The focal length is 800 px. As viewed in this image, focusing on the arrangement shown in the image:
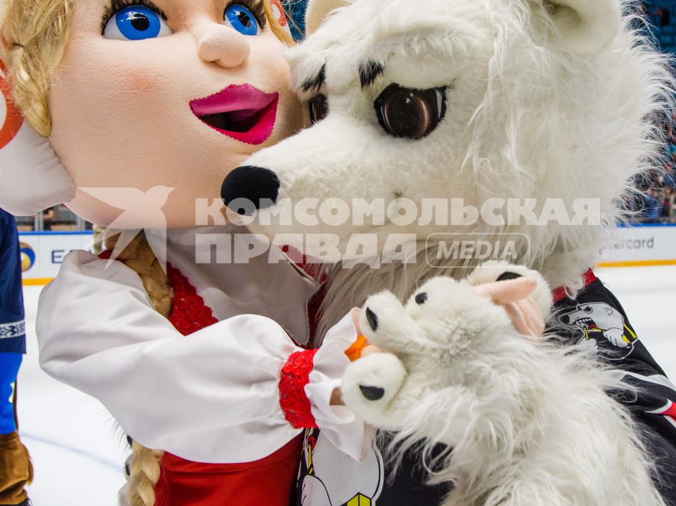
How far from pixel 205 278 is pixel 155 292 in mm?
86

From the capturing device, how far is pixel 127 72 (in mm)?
940

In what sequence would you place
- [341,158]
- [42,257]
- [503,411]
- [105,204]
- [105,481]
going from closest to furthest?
[503,411], [341,158], [105,204], [105,481], [42,257]

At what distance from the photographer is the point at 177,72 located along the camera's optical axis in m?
0.94

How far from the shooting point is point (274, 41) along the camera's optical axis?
108 centimetres

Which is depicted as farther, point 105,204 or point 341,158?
point 105,204

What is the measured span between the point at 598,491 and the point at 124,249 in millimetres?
638

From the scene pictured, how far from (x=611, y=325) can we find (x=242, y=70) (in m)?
0.53

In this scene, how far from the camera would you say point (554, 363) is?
2.44ft

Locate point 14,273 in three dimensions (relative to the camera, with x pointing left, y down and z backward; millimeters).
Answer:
(1125, 69, -2785)

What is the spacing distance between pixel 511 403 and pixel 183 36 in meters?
0.60

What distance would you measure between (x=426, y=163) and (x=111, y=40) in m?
0.43

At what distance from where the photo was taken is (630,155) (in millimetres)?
922

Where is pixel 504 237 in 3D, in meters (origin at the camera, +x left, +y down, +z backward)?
(-0.18, -0.02, -0.86)

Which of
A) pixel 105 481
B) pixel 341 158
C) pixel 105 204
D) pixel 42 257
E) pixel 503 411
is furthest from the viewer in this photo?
pixel 42 257

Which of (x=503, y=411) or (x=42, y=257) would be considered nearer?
(x=503, y=411)

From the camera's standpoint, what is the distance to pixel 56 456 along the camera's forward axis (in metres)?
3.38

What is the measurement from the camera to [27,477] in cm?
277

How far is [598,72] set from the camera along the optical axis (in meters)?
0.86

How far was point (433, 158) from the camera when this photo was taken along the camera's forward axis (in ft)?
2.73

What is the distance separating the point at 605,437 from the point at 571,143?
1.04ft

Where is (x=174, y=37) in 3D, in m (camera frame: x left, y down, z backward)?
(0.20, -0.27, -0.98)

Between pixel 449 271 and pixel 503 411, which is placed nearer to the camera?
pixel 503 411
